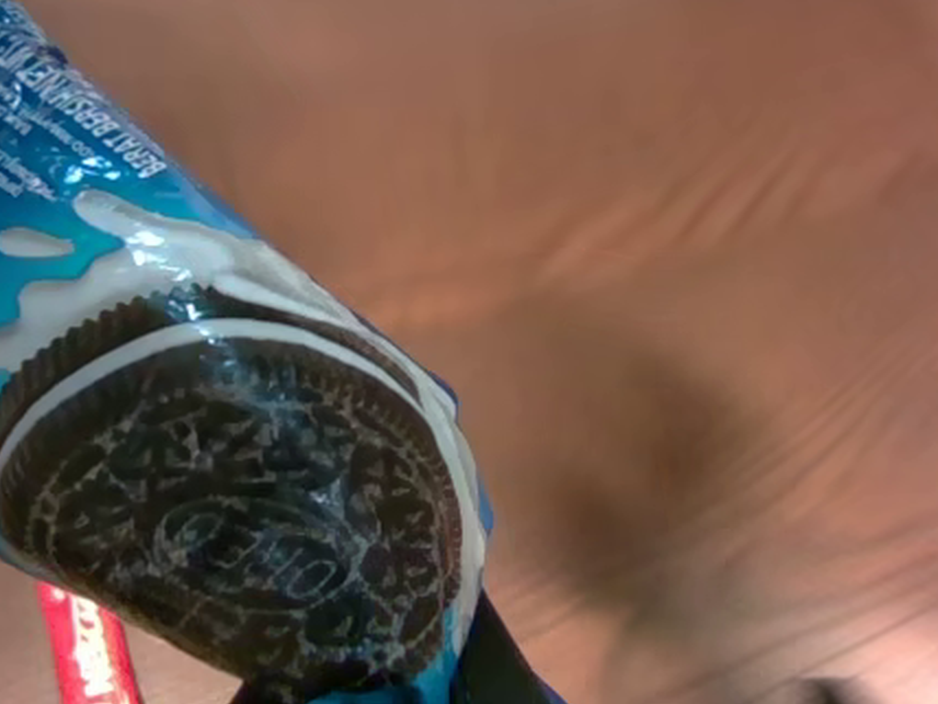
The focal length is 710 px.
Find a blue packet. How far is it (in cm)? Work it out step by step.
Pixel: (47, 358)
Endpoints: (44, 579), (233, 213)
Size in pixels = √((233 − 44)² + (579 − 213)²) = 412 px
Real size ≈ 4.3 cm
Depth = focal length × real size ÷ size in pixels = 710 × 4.3 ÷ 412 = 7.4 cm
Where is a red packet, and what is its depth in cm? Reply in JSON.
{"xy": [95, 648], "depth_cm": 28.1}
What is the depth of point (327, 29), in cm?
39.1
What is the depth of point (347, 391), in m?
0.07
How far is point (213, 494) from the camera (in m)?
0.07
